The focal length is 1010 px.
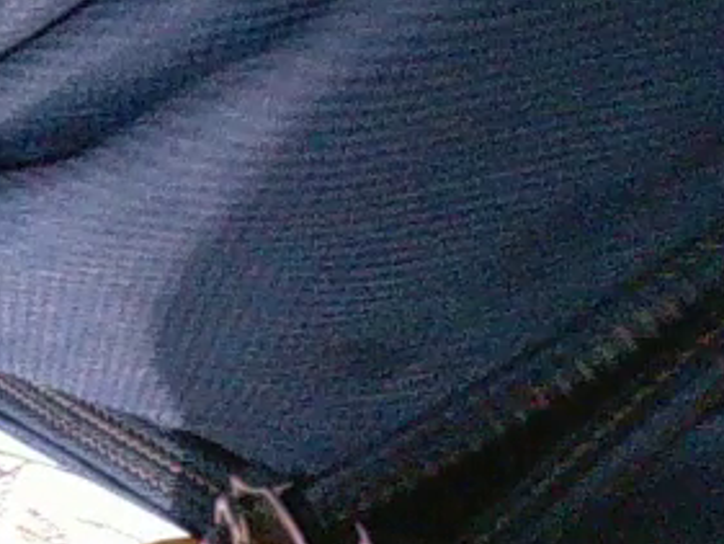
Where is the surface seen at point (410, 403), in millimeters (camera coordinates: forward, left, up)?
(89, -4, -11)

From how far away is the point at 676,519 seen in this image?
0.340ft

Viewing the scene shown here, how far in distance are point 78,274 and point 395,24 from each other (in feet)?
0.112

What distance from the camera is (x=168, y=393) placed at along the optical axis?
8.9 centimetres

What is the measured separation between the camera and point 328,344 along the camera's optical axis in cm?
8.6

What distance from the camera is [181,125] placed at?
0.080 meters

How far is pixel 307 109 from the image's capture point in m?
0.079

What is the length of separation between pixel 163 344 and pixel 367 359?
18 millimetres

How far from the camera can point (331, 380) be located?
88mm

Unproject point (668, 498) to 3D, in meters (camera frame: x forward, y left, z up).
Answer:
(0.103, -0.029, -0.022)

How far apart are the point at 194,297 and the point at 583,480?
36 mm

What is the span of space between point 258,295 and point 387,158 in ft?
0.052

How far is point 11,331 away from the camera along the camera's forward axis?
9.1 centimetres

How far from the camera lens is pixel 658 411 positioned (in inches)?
3.52

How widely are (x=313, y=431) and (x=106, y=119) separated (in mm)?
32

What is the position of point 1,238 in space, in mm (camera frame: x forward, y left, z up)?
(85, 32, 3)

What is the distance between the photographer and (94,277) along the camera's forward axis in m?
0.085
